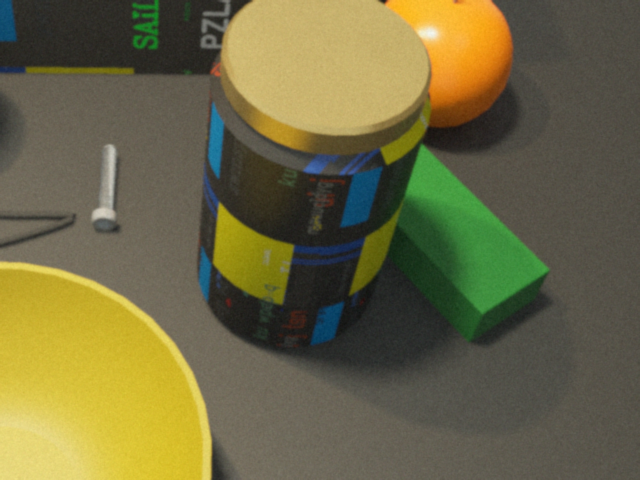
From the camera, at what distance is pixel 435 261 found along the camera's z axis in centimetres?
49.9

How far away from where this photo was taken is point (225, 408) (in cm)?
46.6

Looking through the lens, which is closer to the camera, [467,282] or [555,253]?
[467,282]

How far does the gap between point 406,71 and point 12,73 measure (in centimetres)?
27.3

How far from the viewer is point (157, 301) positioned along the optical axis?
495 mm

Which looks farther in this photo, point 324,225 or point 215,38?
point 215,38

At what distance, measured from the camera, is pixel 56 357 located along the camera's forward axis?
1.462ft

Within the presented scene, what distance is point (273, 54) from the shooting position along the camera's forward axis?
389 mm

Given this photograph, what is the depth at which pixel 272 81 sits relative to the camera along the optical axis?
380mm

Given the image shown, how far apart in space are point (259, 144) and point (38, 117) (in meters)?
0.22

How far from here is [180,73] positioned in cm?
58.7

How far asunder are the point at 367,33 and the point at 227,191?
8.5 cm

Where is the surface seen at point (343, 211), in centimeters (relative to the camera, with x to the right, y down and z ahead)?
(0.9, -1.1, 40.3)

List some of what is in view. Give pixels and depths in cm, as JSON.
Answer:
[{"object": "bolt", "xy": [106, 191], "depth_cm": 51.8}]

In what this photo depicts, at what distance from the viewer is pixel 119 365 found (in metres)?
0.44

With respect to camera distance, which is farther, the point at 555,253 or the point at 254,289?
the point at 555,253

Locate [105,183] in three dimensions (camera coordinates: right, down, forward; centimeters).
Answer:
(-11.0, -2.9, 52.2)

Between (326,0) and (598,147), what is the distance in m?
0.25
